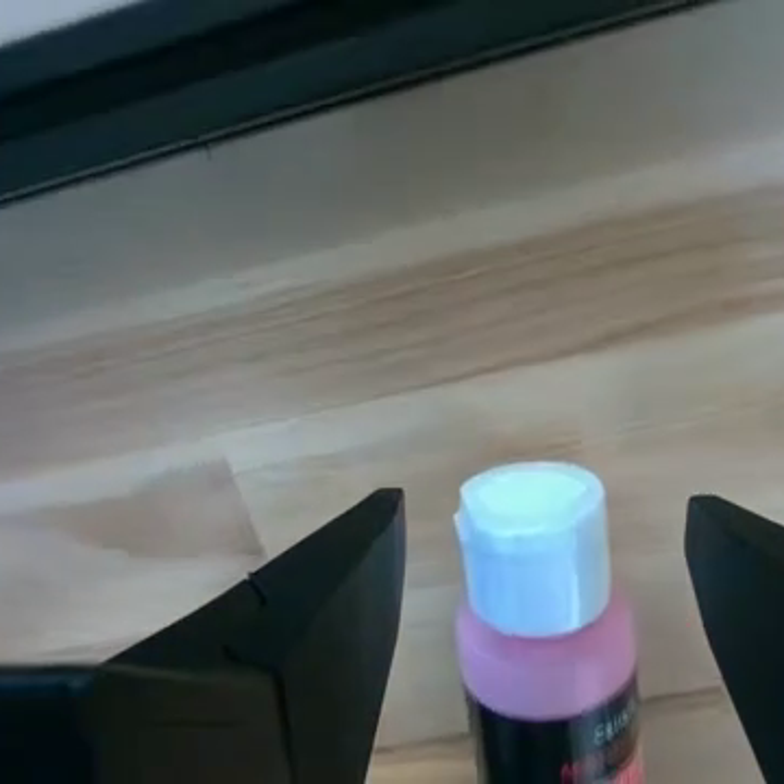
To be in line with the black frame rail at (216, 88), the fingertips should slide 5.0 centimeters left.
Centering the claw on the cap at (534, 543) means moving it 0.2 centimeters left and 0.7 centimeters down.
To aim directly at the black frame rail at (216, 88), the end effector must shift, in its own camera frame, up.
Along the gripper's pointing direction, the black frame rail at (216, 88) lies ahead of the fingertips by 1.7 centimeters.
